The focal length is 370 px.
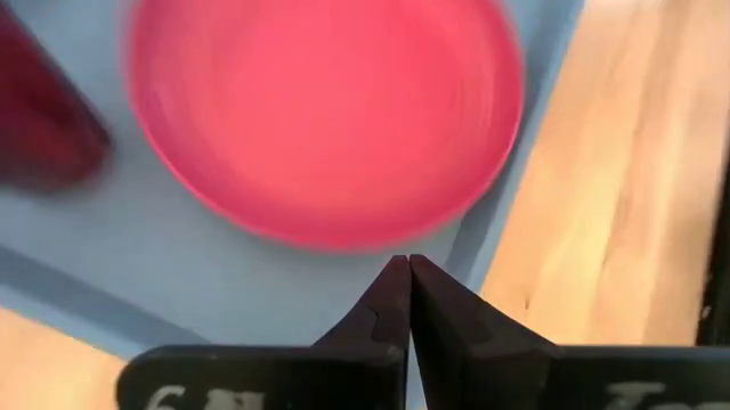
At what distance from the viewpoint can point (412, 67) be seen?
0.259 meters

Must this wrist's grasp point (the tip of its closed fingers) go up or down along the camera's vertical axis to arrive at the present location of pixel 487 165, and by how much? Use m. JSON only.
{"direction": "up", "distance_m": 0.047}

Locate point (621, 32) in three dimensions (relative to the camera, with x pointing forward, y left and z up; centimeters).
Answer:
(31.8, -22.0, 15.4)

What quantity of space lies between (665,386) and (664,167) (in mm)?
346

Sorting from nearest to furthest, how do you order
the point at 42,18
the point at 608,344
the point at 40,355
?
the point at 40,355 < the point at 42,18 < the point at 608,344

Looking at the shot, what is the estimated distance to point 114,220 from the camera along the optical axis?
20.2 centimetres

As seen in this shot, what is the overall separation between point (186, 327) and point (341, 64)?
0.621 ft

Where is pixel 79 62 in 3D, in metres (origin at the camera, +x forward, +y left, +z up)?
(0.213, 0.169, 0.086)

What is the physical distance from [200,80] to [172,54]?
20 mm

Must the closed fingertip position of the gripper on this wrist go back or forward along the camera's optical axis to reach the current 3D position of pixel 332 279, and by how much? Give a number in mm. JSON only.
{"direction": "forward", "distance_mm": 115}

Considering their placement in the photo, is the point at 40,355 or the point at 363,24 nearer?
the point at 40,355

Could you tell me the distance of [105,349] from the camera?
0.186m

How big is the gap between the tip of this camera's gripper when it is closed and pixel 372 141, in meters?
0.149

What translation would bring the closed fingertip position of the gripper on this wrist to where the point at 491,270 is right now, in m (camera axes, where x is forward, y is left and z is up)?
(0.139, -0.073, -0.023)

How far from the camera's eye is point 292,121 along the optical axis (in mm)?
235

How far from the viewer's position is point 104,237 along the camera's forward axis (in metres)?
0.199

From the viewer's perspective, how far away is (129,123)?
8.36 inches

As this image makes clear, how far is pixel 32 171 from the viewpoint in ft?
0.631

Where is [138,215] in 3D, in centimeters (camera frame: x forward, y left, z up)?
(20.6, 12.9, -0.4)

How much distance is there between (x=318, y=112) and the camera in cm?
24.0

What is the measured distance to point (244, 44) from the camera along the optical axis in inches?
9.20

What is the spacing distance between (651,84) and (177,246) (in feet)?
1.281

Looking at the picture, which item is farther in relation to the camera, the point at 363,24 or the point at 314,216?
the point at 363,24

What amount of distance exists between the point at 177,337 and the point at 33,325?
6.9cm

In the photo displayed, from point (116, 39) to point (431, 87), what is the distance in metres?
0.201

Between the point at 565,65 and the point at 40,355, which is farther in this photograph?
the point at 565,65

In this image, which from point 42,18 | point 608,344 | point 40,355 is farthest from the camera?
point 608,344
